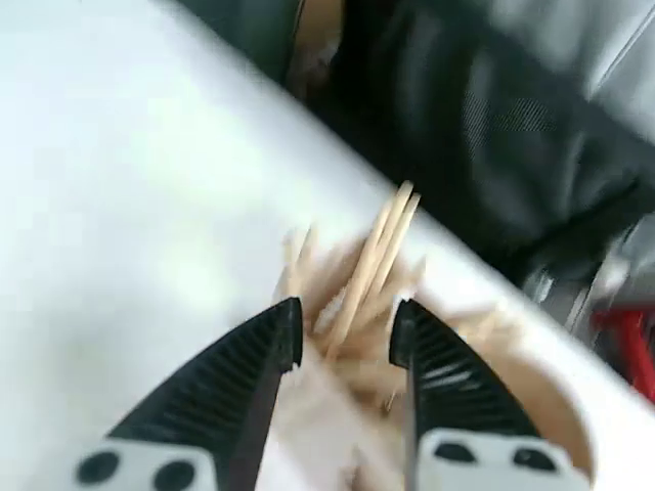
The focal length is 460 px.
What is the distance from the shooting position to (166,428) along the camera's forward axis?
8.4 cm

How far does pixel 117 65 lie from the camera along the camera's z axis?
1.509 feet

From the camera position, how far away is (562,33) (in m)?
0.471

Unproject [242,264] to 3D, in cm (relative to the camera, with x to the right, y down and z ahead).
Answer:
(-6.7, 2.2, 39.1)

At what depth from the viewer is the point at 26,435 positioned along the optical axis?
29.0 centimetres

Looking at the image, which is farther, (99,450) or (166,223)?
(166,223)

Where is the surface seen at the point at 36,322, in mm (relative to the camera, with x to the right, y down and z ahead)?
(-197, 58, 323)

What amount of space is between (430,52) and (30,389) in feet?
1.583

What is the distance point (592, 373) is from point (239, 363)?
1.407 ft

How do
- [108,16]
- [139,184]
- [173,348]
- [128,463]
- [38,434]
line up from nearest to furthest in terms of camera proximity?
[128,463], [38,434], [173,348], [139,184], [108,16]

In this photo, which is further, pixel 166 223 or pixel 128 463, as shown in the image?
pixel 166 223

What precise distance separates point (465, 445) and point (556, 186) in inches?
18.99

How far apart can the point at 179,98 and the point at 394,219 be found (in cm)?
32.4

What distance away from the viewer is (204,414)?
0.089m

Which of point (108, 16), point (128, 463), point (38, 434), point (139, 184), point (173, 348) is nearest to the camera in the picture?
point (128, 463)

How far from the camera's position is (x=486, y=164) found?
52.3 cm

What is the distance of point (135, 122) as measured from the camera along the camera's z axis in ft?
1.437

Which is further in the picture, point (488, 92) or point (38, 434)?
point (488, 92)

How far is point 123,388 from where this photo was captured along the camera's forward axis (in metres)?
0.318

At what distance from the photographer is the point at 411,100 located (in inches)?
21.63

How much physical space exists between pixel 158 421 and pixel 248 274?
304mm

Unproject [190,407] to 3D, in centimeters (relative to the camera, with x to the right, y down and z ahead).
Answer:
(-2.5, 3.3, 9.0)

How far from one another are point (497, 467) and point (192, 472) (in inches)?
1.90
